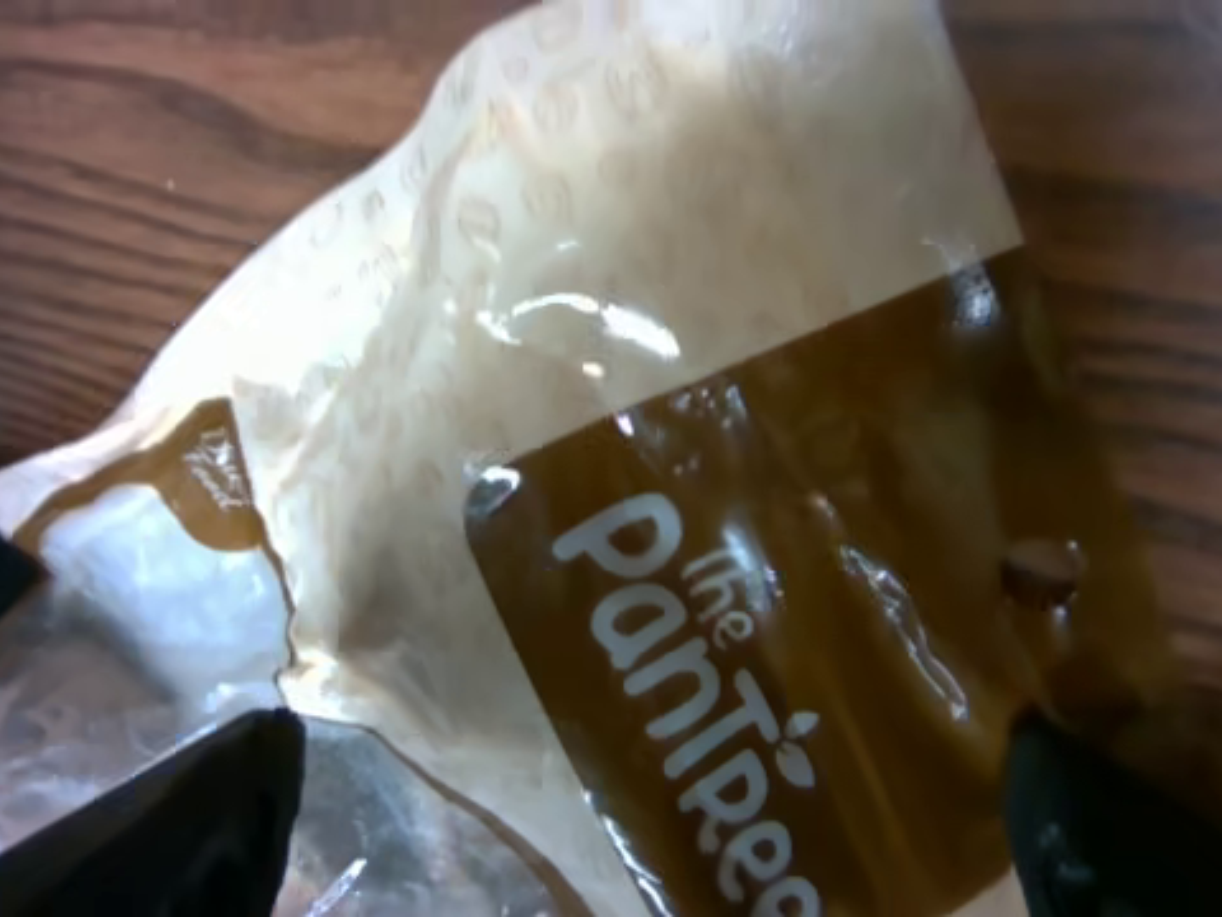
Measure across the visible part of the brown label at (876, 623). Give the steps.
True size ≈ 6.7 cm
Opposite edges: (566, 751), (1127, 520)
Size in pixels = √((1127 - 566)² + (751 - 520)²) = 607 px
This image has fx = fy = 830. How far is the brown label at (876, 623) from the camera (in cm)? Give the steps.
Distance from the camera = focal length × true size / size in pixels = 830 × 6.7 / 607 = 9.2 cm
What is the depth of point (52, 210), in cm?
13.0
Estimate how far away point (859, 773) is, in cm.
9.2
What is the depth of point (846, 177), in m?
0.082
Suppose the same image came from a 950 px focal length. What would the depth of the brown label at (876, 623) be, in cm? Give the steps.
Distance from the camera = focal length × true size / size in pixels = 950 × 6.7 / 607 = 10.5 cm
